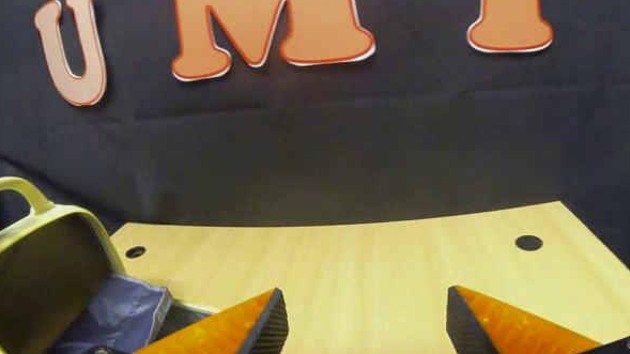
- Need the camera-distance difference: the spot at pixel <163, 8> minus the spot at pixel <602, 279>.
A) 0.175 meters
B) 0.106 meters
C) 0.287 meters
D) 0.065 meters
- B
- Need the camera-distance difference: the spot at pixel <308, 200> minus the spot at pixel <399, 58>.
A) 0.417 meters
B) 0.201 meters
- B
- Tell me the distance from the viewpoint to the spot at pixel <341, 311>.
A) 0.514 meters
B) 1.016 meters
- A
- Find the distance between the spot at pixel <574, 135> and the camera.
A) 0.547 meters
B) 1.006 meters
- A
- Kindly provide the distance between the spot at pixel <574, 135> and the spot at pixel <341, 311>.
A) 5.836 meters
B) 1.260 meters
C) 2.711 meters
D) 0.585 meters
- D
